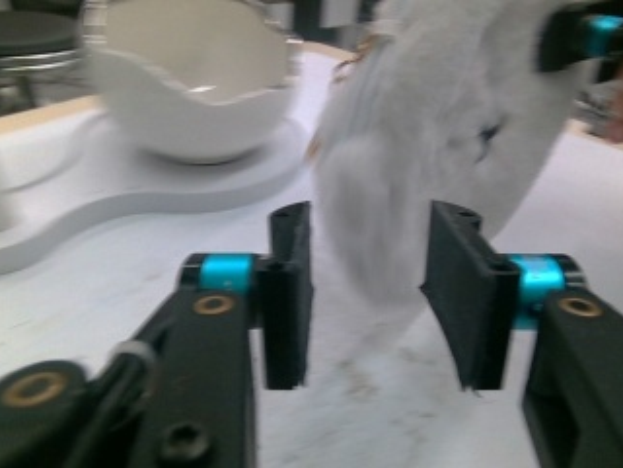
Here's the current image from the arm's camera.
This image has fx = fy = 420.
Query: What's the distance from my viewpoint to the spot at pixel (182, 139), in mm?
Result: 262 mm
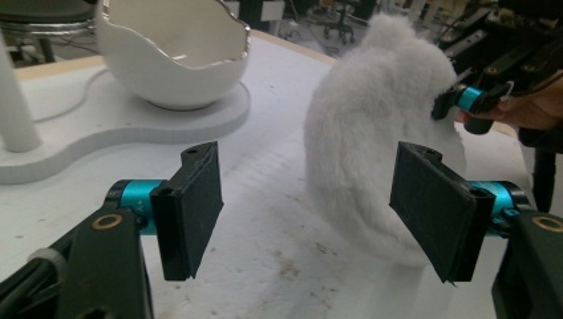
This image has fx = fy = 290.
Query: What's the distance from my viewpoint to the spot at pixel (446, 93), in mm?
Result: 184 mm
